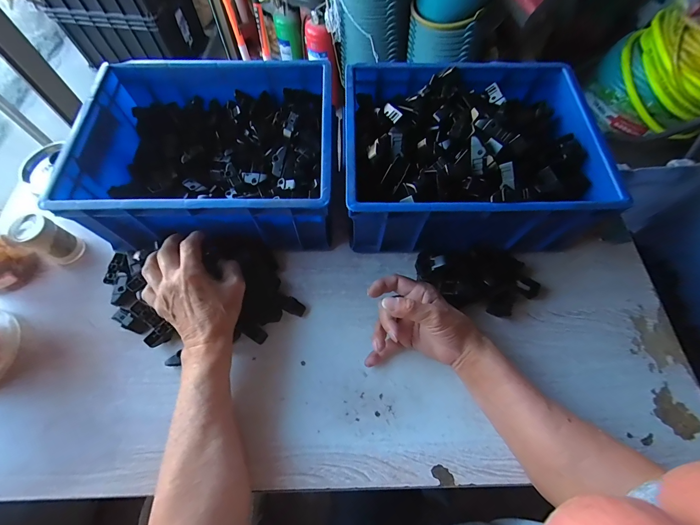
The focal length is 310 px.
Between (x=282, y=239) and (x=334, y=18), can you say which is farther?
(x=334, y=18)

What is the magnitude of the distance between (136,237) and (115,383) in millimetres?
193

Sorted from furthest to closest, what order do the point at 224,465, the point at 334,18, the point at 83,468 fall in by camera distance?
1. the point at 334,18
2. the point at 83,468
3. the point at 224,465

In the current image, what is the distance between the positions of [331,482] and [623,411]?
1.219 ft

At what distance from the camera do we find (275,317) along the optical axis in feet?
1.426

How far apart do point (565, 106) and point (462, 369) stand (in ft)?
1.301

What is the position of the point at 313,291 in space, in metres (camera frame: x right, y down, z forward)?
(-0.054, 0.042, 0.458)

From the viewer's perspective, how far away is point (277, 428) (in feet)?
1.241

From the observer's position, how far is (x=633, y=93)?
1.228 meters

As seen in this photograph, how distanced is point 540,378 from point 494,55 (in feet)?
4.787

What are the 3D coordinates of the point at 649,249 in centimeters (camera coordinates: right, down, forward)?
(77.9, -3.3, 81.5)

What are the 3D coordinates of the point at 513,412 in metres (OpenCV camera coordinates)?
(0.181, 0.165, 0.346)

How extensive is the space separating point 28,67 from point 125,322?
636 mm

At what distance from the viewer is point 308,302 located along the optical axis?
0.451m

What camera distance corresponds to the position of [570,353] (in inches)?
16.71

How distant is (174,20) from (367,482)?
210.7 centimetres

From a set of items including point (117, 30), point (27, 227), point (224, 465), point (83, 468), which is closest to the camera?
point (224, 465)

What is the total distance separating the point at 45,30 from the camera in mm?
1850

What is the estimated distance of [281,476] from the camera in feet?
1.179

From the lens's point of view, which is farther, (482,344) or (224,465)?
(482,344)

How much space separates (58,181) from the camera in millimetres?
380

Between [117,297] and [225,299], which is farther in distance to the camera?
[117,297]

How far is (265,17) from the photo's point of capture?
1.497 metres
